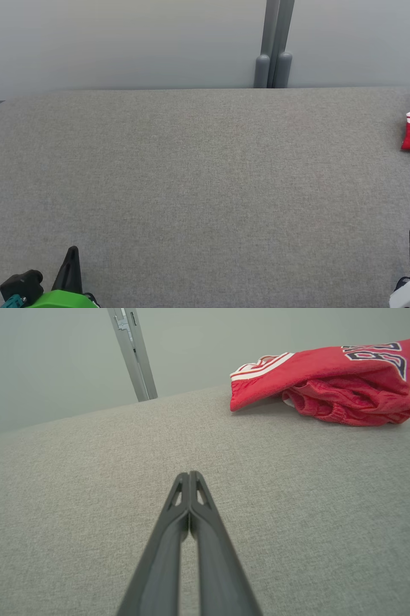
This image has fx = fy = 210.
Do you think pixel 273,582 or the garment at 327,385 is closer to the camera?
pixel 273,582
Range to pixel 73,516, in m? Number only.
0.203
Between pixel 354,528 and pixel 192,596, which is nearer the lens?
pixel 192,596
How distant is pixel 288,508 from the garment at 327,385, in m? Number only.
0.168
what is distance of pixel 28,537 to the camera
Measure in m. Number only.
0.189
